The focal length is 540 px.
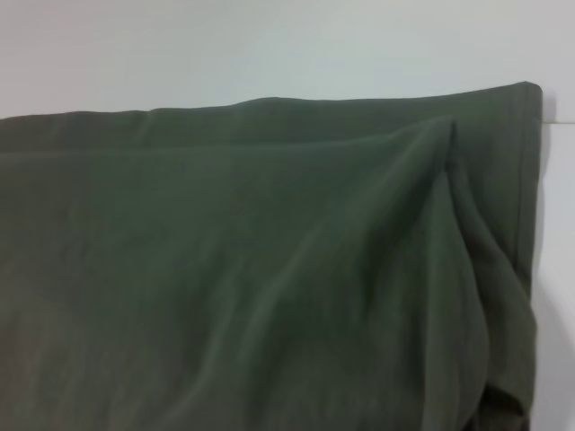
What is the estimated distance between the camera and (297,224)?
295 mm

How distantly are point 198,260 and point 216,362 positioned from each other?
6.5 centimetres

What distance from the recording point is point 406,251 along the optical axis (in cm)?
26.1

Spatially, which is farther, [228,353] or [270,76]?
[270,76]

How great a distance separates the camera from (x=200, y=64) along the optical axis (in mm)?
442

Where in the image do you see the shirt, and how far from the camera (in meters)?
[269, 269], 0.281 meters

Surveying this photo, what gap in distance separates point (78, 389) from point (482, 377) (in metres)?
0.190

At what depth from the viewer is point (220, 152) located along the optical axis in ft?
1.181

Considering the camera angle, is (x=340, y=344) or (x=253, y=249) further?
(x=253, y=249)

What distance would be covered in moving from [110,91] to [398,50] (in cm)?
23.7

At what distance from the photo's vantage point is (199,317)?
0.906 ft

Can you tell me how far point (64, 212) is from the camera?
366 mm

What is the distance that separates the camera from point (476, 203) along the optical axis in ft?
0.888

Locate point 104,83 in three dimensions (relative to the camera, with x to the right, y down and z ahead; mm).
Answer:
(-159, -114, 465)

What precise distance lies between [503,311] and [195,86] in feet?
0.949

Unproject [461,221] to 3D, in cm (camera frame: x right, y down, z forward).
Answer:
(8.1, 0.2, 26.4)

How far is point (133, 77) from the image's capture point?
0.459 meters

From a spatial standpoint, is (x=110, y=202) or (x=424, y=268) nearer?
(x=424, y=268)
